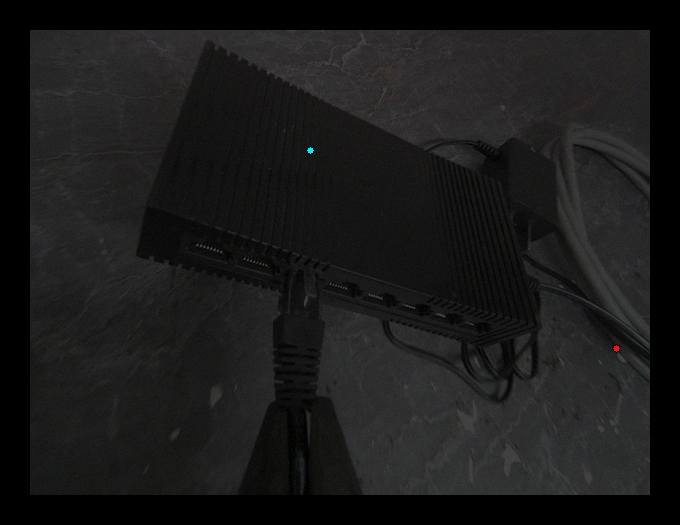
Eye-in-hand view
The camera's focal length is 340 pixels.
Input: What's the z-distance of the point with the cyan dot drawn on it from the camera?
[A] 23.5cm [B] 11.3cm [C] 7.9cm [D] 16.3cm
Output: B
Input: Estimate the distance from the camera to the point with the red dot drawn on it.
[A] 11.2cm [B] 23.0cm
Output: B
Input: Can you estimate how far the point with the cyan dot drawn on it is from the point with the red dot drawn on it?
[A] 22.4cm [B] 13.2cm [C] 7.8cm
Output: A
